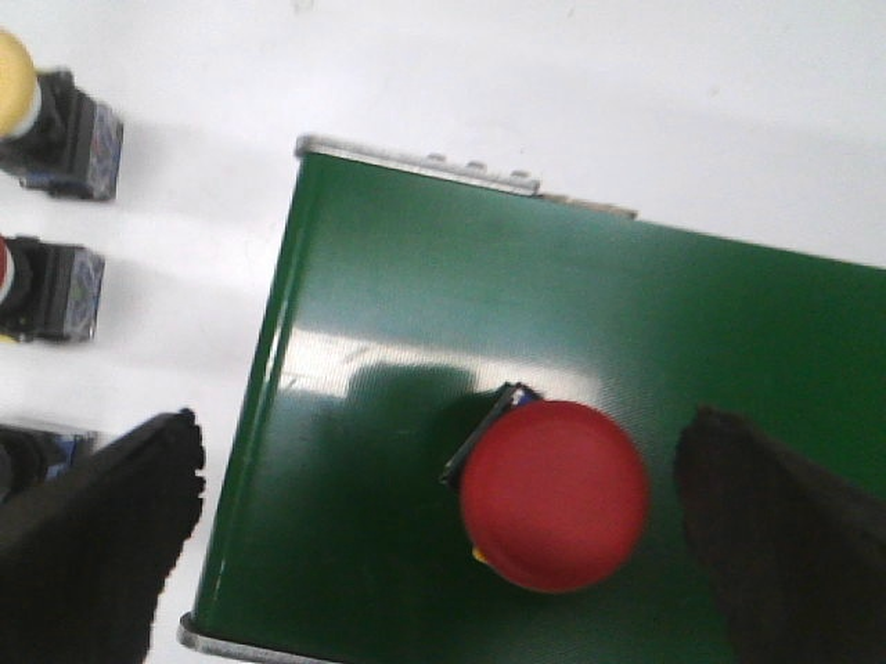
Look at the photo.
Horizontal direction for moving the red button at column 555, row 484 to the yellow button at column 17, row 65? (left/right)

Left.

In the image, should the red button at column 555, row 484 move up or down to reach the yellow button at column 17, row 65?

Up.

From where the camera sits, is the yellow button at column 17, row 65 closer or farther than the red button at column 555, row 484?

Farther.

